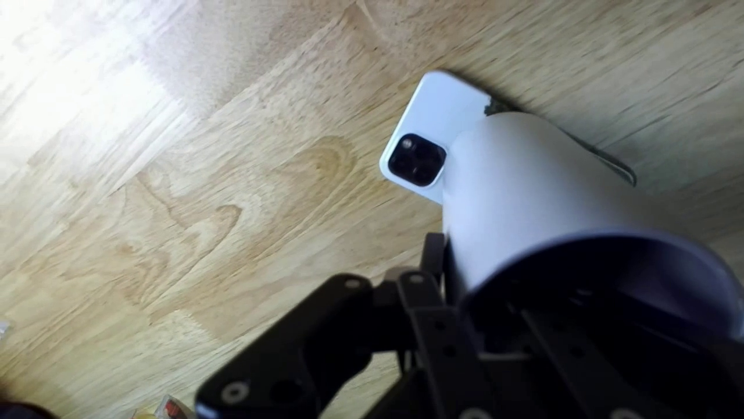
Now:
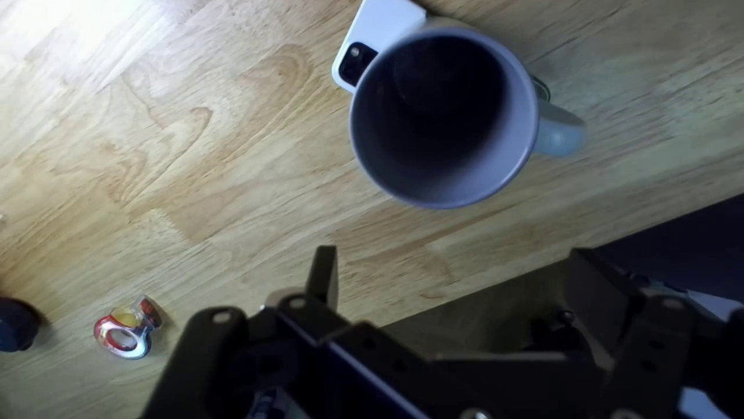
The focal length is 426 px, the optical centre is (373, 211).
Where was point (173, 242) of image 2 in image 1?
[200, 342]
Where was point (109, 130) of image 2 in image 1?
[125, 232]
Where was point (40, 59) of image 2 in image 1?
[45, 162]
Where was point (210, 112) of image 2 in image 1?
[239, 209]
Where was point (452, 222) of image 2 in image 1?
hidden
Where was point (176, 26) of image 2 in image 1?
[199, 122]
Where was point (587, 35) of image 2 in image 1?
[679, 112]
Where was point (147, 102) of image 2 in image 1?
[168, 201]
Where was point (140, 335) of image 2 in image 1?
out of view
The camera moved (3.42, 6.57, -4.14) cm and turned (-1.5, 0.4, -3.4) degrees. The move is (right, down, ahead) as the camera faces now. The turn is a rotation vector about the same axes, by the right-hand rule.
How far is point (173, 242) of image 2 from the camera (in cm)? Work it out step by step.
Same point in image 1: (200, 342)
Lens distortion: small
With the camera's turn undone = (200, 342) rotated by (1.5, -0.4, 3.4) degrees = (191, 320)
Disparity in y = 320 - 242 = 78 px
Pixels from centre = 320 - 211 = 109 px
Depth = (focal length * move down - pixels from centre * move ahead) / disparity = (426 * 6.57 - 109 * (-4.14)) / 78 = (2798.82 - (-451.26)) / 78 = 3250.08 / 78 = 41.7 cm
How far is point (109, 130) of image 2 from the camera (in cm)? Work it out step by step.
Same point in image 1: (125, 232)
Lens distortion: small
With the camera's turn undone = (125, 232) rotated by (1.5, -0.4, 3.4) degrees = (121, 206)
Disparity in y = 206 - 130 = 76 px
Pixels from centre = 206 - 211 = -5 px
Depth = (focal length * move down - pixels from centre * move ahead) / disparity = (426 * 6.57 - (-5) * (-4.14)) / 76 = (2798.82 - 20.7) / 76 = 2778.12 / 76 = 36.6 cm
